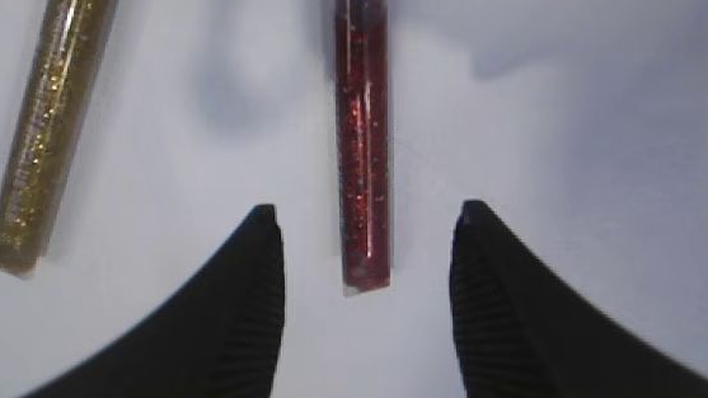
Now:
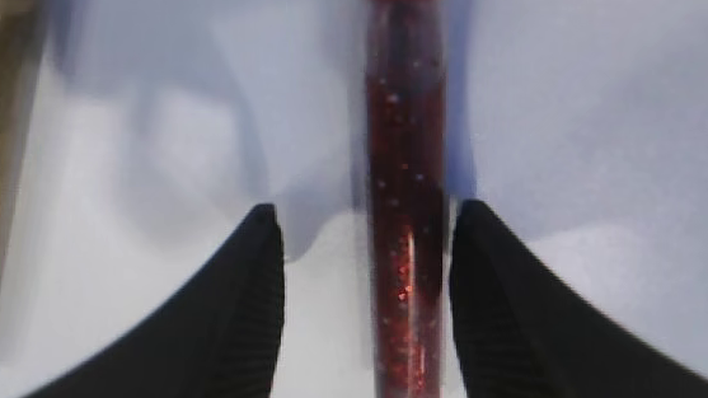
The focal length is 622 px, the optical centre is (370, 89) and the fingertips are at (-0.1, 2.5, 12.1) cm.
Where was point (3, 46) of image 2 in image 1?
out of view
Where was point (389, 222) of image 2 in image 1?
[351, 119]
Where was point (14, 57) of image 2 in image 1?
[103, 6]
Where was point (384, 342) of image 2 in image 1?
[348, 215]
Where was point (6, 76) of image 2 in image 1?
[98, 17]
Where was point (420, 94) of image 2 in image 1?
[369, 26]
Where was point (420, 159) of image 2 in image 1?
[370, 71]
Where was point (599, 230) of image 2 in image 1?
[504, 143]
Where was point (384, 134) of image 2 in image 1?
[347, 53]
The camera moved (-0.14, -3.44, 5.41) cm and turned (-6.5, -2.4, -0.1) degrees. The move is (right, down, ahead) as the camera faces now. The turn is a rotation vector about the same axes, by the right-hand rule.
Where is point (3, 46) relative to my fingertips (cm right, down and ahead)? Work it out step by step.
Match in image 1: out of view, so can't triangulate
Depth by eye ≈ 10.3 cm
Right of the camera = (x − centre x) × depth / focal length = (3 − 370) × 10.3 / 622 = -6.1 cm
Down from the camera = (y − centre y) × depth / focal length = (46 − 89) × 10.3 / 622 = -0.7 cm
Offset = (right, down, depth) − fingertips = (-6.1, -0.7, 10.3) − (-0.1, 2.5, 12.1) = (-6.0, -3.2, -1.8) cm
Between the fingers? no
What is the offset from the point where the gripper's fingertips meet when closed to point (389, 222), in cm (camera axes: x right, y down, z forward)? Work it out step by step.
Match in image 1: (351, 119)
Lens distortion: small
With the camera's turn undone = (351, 119) rotated by (6.5, 2.4, 0.1) degrees = (377, 48)
Parallax in y = 48 − 222 = -174 px
Pixels from centre = 48 − 89 = -41 px
Depth = (focal length × move down − pixels from centre × move ahead) / parallax = (622 × (-3.44) − (-41) × 5.41) / (-174) = (-2139.68 − (-221.81)) / (-174) = -1917.87 / (-174) = 11.0 cm
Right of the camera = (x − centre x) × depth / focal length = (389 − 370) × 11.0 / 622 = 0.3 cm
Down from the camera = (y − centre y) × depth / focal length = (222 − 89) × 11.0 / 622 = 2.4 cm
Offset = (right, down, depth) − fingertips = (0.3, 2.4, 11.0) − (-0.1, 2.5, 12.1) = (0.4, -0.1, -1.1) cm
Between the fingers? yes
